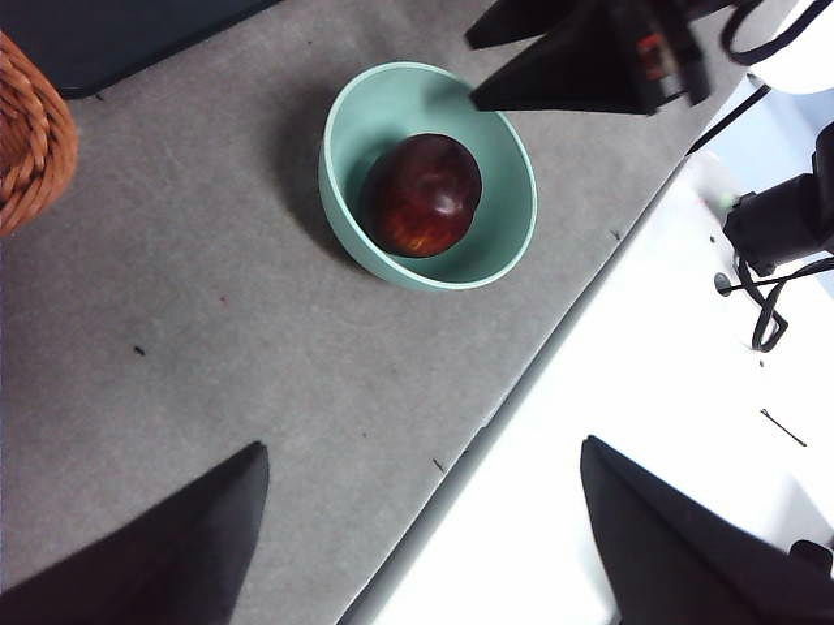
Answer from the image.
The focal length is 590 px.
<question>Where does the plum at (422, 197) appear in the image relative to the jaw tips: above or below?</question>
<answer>above</answer>
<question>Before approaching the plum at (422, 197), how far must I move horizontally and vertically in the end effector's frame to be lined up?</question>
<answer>left by 0.1 in, up by 0.9 in</answer>
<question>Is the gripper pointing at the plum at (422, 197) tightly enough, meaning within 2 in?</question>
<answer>yes</answer>
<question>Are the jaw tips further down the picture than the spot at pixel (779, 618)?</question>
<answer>no</answer>
